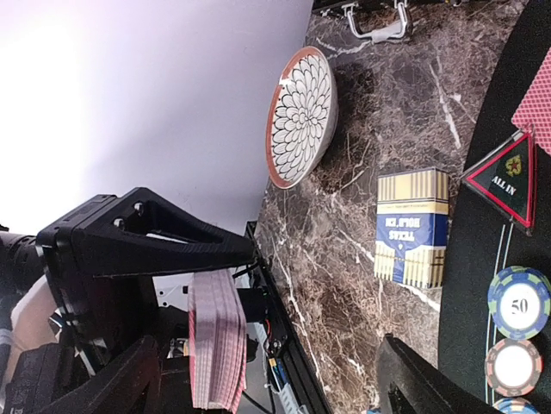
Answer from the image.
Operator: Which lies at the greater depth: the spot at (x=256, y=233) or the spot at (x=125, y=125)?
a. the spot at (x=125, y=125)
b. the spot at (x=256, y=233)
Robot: b. the spot at (x=256, y=233)
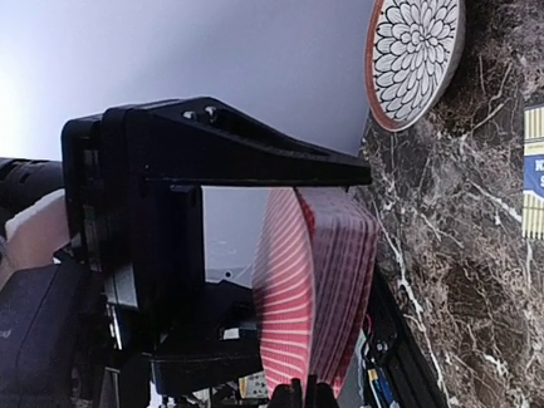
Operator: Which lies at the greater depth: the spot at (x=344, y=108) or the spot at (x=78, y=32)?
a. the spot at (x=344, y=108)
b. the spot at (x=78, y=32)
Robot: a. the spot at (x=344, y=108)
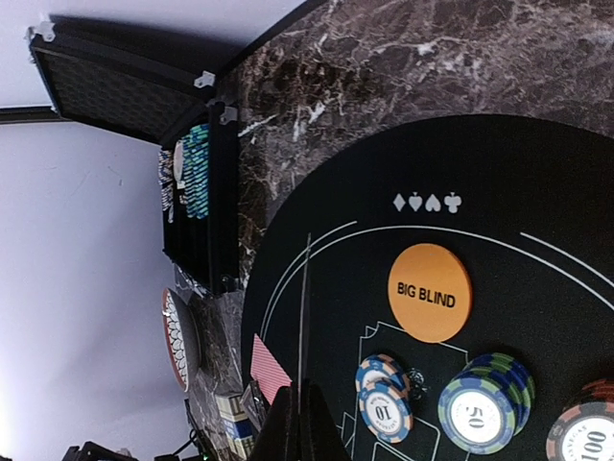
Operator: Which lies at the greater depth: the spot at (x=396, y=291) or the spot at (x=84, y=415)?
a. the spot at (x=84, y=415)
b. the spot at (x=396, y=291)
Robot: a. the spot at (x=84, y=415)
